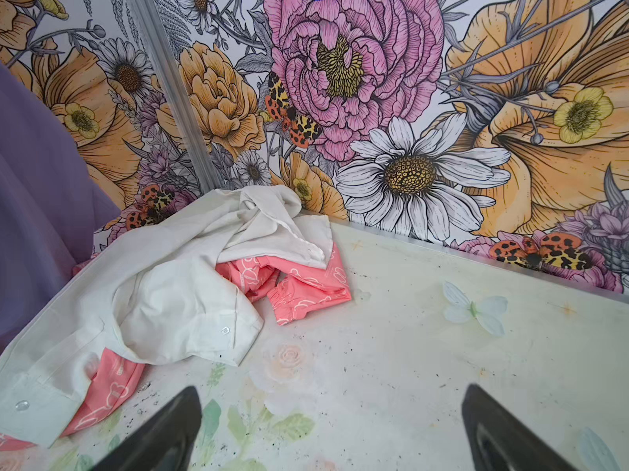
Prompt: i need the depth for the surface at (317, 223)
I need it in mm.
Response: about 612 mm

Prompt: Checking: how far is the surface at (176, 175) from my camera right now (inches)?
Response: about 32.2 in

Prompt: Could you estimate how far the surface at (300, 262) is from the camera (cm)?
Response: about 45.2 cm

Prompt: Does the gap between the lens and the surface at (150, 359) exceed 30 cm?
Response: yes

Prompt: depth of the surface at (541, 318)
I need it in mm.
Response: about 392 mm

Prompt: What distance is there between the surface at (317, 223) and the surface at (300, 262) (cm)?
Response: about 17.7 cm

